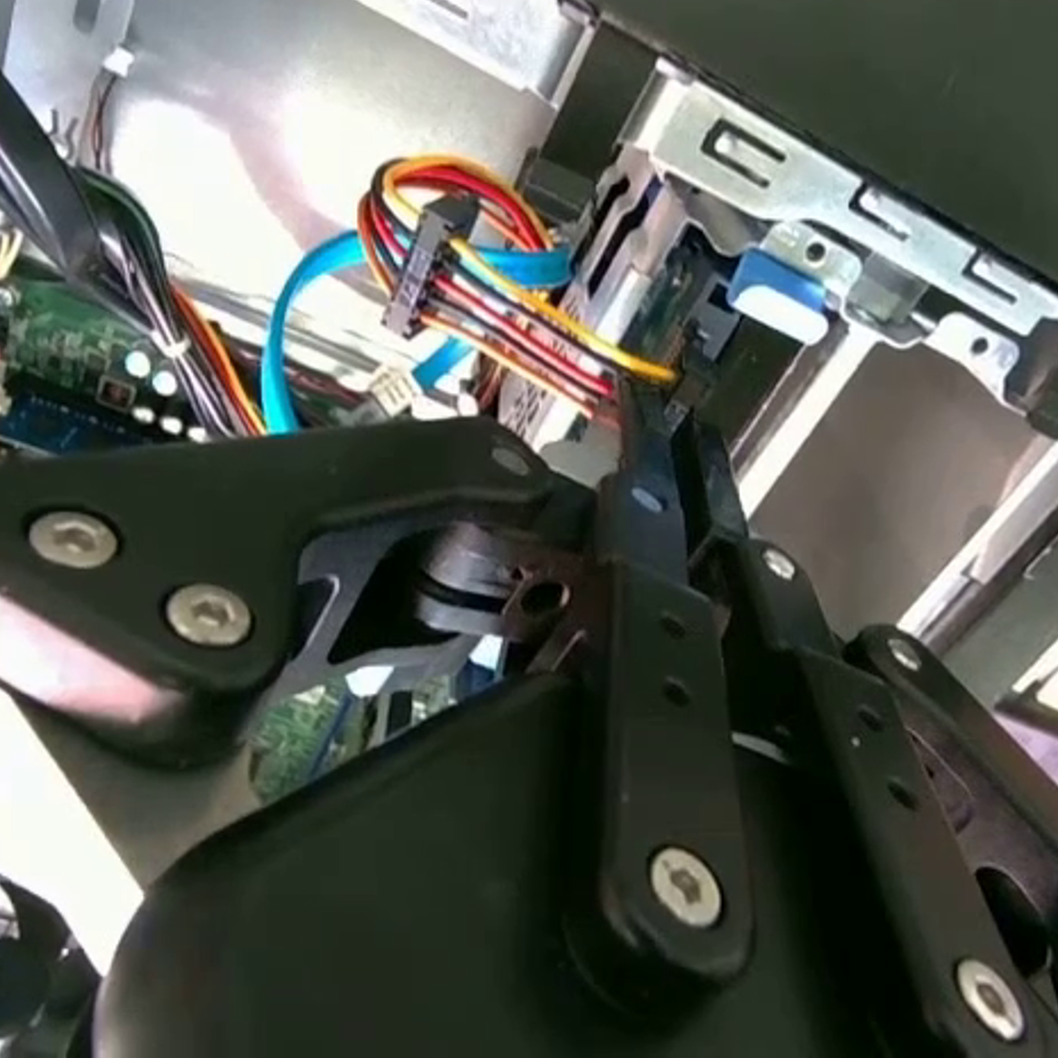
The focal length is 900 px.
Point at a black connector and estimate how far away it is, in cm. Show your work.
Location: (449, 217)
Endpoints: (385, 326), (461, 197)
Size in the image = sqrt((461 - 385)^2 + (326 - 197)^2) = 150 px
True size ≈ 2.6 cm
Distance = focal length * true size / size in the image = 900 * 2.6 / 150 = 15.6 cm
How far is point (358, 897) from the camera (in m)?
0.061
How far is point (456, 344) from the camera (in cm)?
25.9
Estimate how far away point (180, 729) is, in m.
0.068
